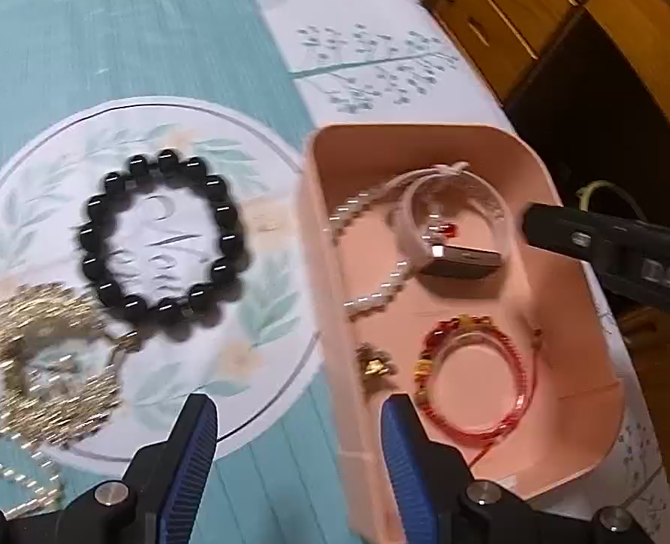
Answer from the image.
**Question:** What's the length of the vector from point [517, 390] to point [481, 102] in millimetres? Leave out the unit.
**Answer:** 198

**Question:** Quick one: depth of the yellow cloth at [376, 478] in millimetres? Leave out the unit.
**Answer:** can't see any yellow cloth

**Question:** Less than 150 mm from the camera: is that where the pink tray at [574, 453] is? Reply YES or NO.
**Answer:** NO

